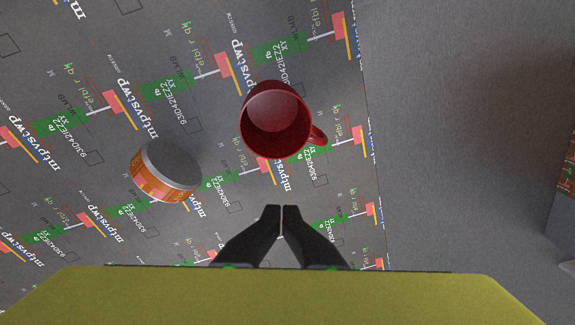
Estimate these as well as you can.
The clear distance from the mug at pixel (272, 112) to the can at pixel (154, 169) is 0.09 m.
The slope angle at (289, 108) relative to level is 0 deg.
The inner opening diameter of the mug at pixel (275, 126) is 0.08 m.
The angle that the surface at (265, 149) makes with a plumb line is 0 deg.
